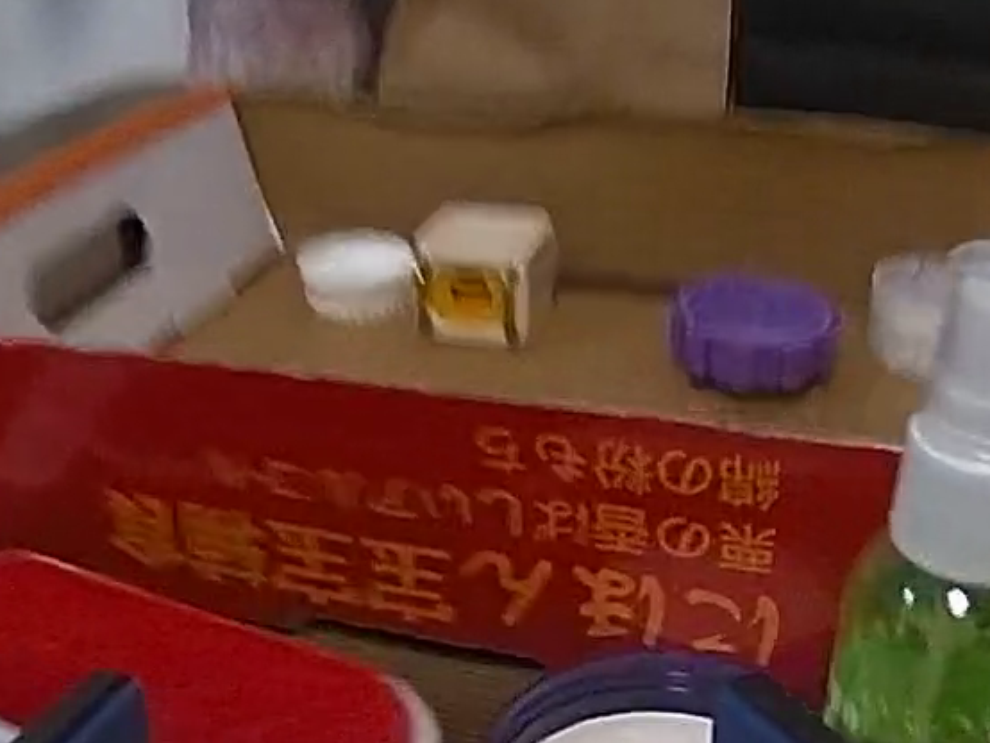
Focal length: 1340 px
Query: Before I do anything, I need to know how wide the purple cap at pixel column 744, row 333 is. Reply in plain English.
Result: Probably around 53 millimeters.
